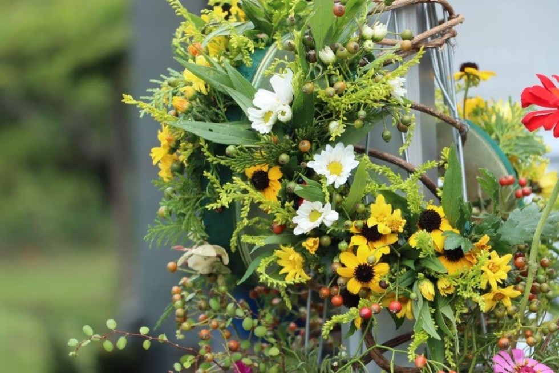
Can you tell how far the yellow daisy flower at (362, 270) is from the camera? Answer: 29.8 inches.
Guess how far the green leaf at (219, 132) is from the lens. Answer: 30.7 inches.
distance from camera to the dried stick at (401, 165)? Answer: 31.6 inches.
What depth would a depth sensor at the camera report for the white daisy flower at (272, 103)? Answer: 30.2 inches.
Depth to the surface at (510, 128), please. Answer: 38.9 inches.
